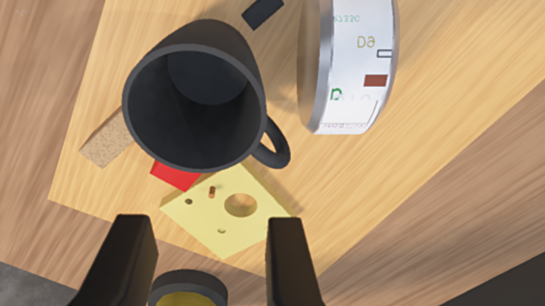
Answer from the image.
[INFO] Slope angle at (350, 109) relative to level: 15°
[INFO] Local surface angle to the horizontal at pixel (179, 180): 0°
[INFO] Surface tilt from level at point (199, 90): 0°
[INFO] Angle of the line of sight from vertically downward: 35°
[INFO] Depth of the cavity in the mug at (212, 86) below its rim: 69 millimetres
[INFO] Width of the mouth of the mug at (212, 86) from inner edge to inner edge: 68 millimetres
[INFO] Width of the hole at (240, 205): 29 millimetres
